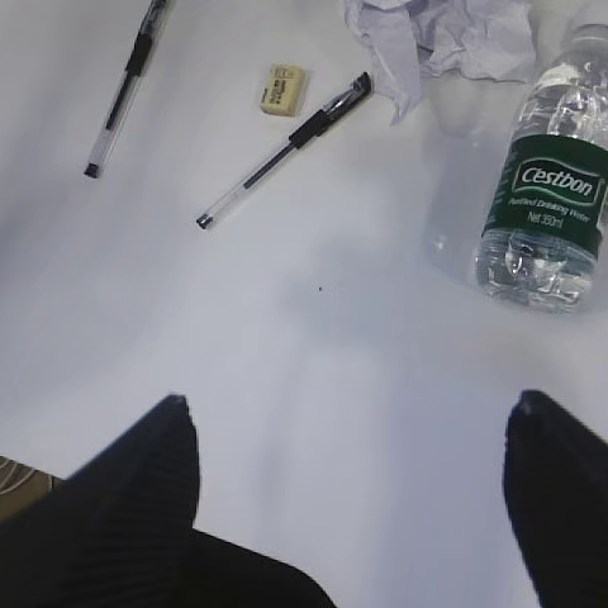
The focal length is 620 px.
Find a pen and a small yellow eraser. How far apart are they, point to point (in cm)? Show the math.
Pen: at (360, 89), depth ≈ 41.2 cm
Small yellow eraser: at (281, 94), depth ≈ 41.9 cm
Offset across the image ≈ 5.3 cm
Depth offset = 41.9 - 41.2 = 0.7 cm
Total distance = √(offset across the image² + depth offset²) = √(5.3² + 0.7²) = 5.3 cm
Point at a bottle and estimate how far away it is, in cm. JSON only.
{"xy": [546, 222], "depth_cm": 31.1}
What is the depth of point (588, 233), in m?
0.313
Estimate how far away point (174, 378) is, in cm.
39.8
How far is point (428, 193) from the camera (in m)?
0.391
